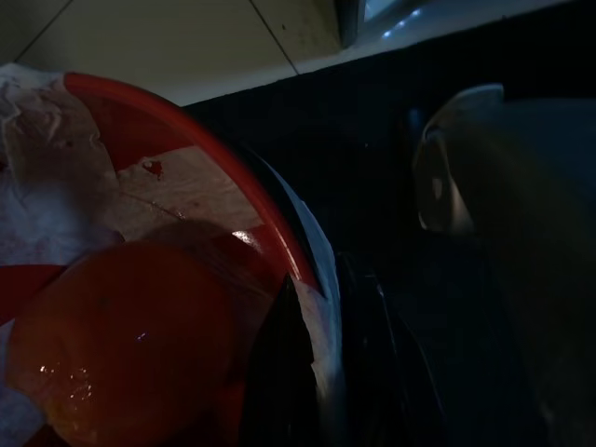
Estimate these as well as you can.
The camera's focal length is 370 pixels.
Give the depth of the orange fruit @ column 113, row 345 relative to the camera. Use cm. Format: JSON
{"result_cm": 9.6}
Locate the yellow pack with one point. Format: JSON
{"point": null}
